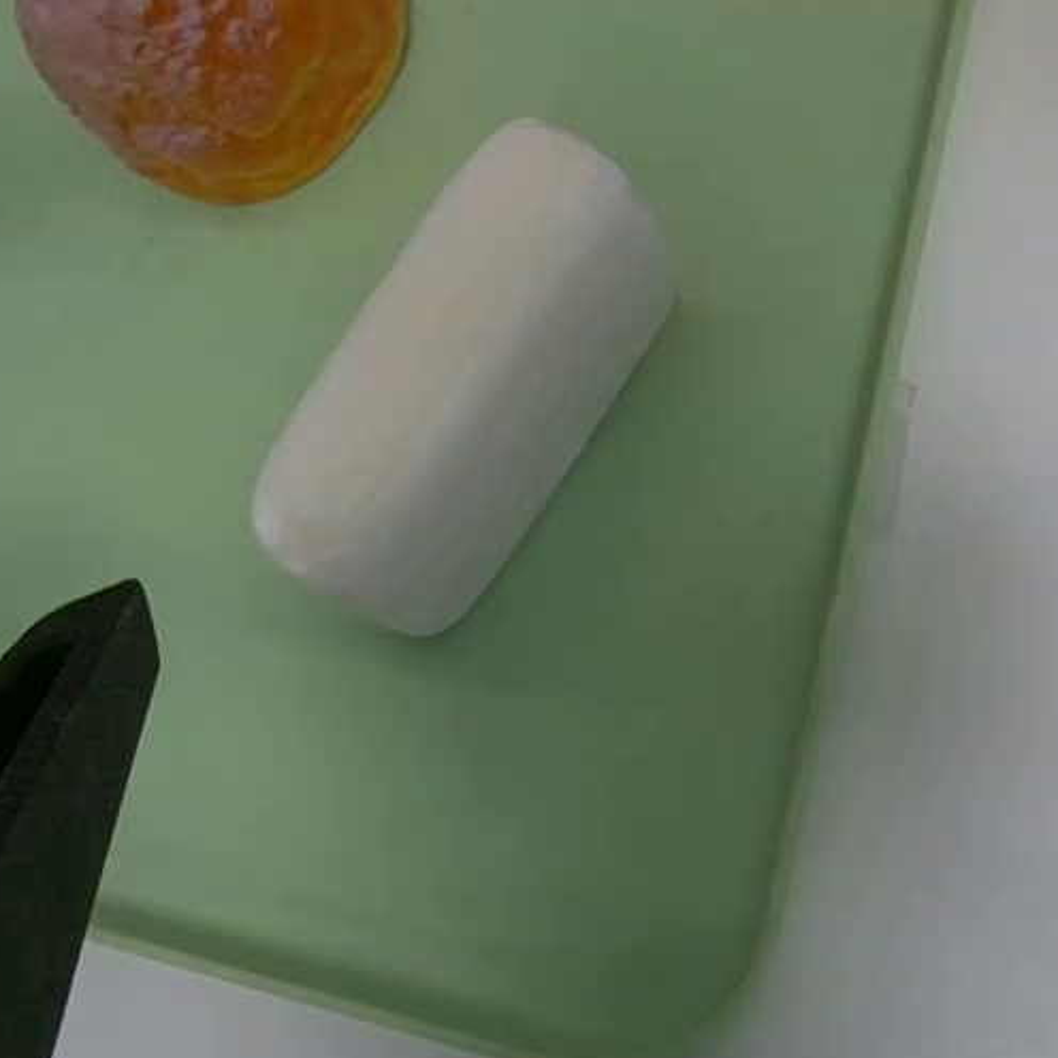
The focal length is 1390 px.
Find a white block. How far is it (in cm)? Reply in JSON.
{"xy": [436, 431], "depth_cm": 22.3}
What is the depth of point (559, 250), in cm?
22.1
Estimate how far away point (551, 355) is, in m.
0.232
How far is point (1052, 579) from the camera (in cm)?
25.2
